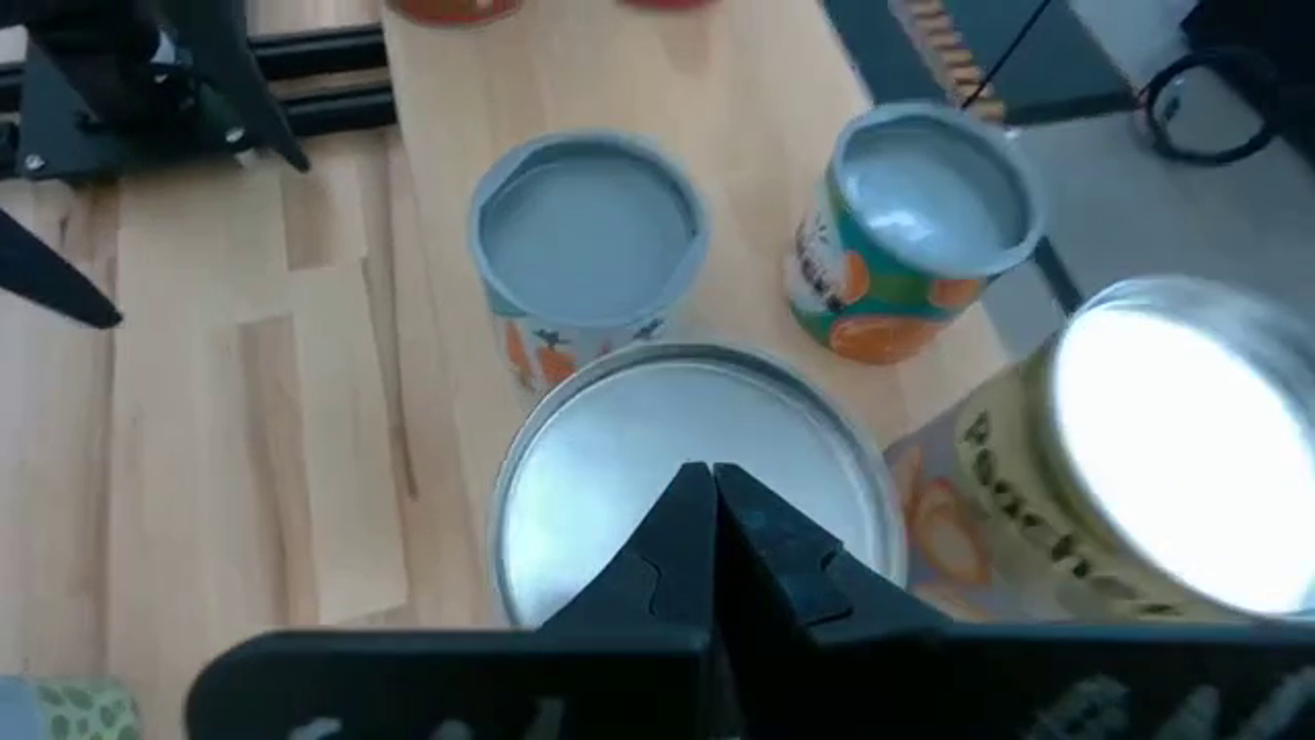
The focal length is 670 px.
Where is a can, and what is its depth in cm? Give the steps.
Location: (925, 223)
Endpoints: (834, 150), (967, 306)
Apparent span = √((967 − 834)² + (306 − 150)²) = 205 px
Actual span ≈ 6.1 cm
Depth = focal length × actual span ÷ apparent span = 670 × 6.1 ÷ 205 = 19.9 cm
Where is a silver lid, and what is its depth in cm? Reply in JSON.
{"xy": [1184, 360], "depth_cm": 13.6}
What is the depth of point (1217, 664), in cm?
3.6
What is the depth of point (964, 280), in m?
0.188
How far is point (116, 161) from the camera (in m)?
0.385
